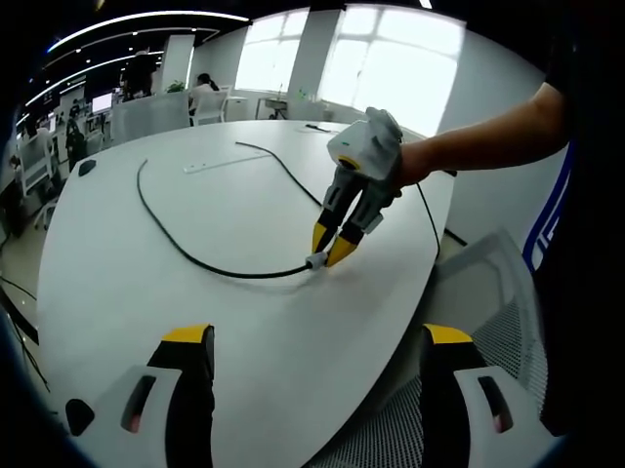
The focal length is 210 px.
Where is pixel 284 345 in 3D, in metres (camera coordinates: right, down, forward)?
(-0.035, 0.121, 0.205)

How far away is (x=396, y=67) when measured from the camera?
1834 millimetres

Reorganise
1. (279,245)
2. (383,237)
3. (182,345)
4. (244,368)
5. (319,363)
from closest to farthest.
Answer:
(182,345) → (244,368) → (319,363) → (279,245) → (383,237)

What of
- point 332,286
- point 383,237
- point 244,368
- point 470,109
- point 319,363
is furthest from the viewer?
point 470,109

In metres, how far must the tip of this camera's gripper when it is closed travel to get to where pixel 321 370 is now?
0.12

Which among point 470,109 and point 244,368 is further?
point 470,109

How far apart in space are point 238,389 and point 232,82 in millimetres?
5672

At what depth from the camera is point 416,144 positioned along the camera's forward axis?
0.799ft

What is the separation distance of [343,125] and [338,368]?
2000 mm

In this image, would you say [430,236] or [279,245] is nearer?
[279,245]

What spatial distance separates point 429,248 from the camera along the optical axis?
42.9cm

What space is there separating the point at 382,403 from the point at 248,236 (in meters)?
0.31

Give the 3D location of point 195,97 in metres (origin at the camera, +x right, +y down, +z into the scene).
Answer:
(-1.723, -2.006, 2.087)

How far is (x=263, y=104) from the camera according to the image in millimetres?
3043

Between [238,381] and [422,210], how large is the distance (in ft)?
2.11

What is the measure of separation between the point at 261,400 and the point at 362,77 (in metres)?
3.20

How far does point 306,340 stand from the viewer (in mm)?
216

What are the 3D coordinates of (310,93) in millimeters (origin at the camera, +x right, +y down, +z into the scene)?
(-94, -2289, 2722)

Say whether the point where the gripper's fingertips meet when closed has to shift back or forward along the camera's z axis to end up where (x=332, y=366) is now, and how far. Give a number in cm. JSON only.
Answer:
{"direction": "forward", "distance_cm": 8.1}

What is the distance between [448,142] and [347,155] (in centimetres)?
15.9

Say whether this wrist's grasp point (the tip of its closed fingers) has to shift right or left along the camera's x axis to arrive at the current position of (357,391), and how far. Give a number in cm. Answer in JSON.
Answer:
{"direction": "right", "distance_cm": 4.2}

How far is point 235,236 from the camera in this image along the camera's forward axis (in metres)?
0.32

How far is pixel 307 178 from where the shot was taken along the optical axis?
21.83 inches

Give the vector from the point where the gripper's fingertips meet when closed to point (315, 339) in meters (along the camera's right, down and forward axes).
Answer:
(-0.004, 0.061, 0.104)

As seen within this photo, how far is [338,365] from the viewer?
0.652 ft

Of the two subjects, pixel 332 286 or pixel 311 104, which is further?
pixel 311 104

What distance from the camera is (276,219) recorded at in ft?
1.25
